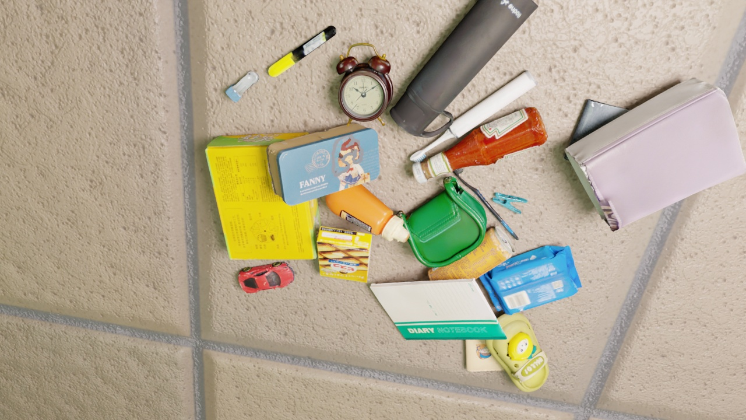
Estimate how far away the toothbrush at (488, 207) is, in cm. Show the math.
Edge pixels: (456, 169), (514, 238)
Real span across the view ~ 14.9 cm
Span in pixels = sqrt((514 - 456)**2 + (238 - 169)**2) = 90 px
Focal length ~ 530 px
Depth = focal length * real span / span in pixels = 530 * 14.9 / 90 = 87.7 cm
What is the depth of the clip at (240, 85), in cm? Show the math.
Edge pixels: (229, 98), (255, 72)
Real span across the view ~ 5.8 cm
Span in pixels = sqrt((255 - 229)**2 + (98 - 72)**2) = 37 px
Depth = focal length * real span / span in pixels = 530 * 5.8 / 37 = 83.1 cm
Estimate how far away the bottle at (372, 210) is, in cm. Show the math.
Edge pixels: (326, 195), (409, 238)
Real span across the view ~ 15.1 cm
Span in pixels = sqrt((409 - 326)**2 + (238 - 195)**2) = 93 px
Depth = focal length * real span / span in pixels = 530 * 15.1 / 93 = 86.1 cm
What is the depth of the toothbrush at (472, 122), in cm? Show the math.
Edge pixels: (411, 160), (533, 76)
Real span across the view ~ 22.6 cm
Span in pixels = sqrt((533 - 411)**2 + (160 - 76)**2) = 148 px
Depth = focal length * real span / span in pixels = 530 * 22.6 / 148 = 80.9 cm
